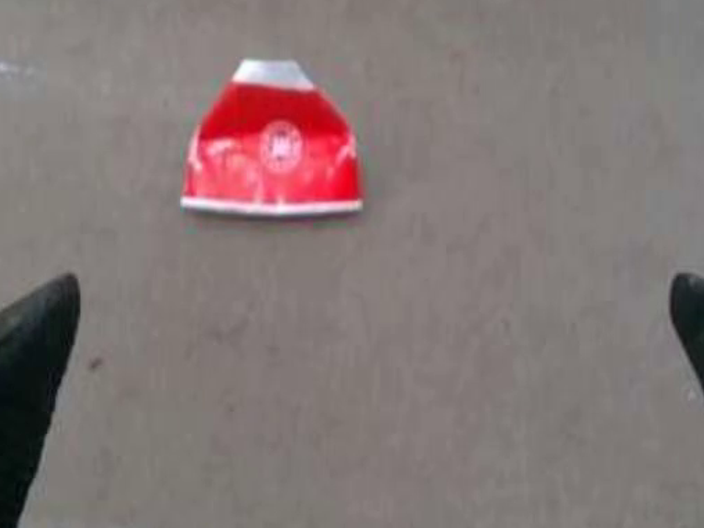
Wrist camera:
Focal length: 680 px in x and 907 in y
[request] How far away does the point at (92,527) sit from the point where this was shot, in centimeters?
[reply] about 43.2cm
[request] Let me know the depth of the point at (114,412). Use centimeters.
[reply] about 48.2cm
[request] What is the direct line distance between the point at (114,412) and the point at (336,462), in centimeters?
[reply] about 16.5cm
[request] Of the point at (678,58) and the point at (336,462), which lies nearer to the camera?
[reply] the point at (336,462)
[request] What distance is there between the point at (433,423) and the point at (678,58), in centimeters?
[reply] about 47.5cm
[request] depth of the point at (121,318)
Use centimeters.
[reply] about 53.3cm
